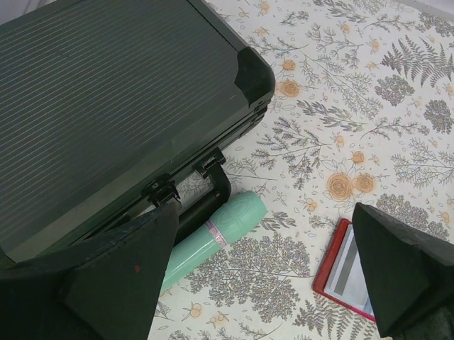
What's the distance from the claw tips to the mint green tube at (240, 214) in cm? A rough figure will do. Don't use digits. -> Twenty centimetres.
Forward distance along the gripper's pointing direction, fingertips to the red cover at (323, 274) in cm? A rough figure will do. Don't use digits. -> Seven centimetres.
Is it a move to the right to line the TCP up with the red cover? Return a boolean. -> True
